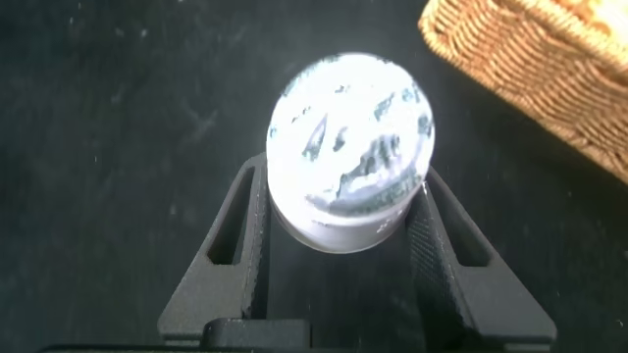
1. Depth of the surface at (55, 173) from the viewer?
Roughly 0.204 m
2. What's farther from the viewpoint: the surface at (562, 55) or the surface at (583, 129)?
The surface at (583, 129)
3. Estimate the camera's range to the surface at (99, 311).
Roughly 0.190 m
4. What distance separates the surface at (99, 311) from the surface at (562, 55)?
Roughly 0.291 m
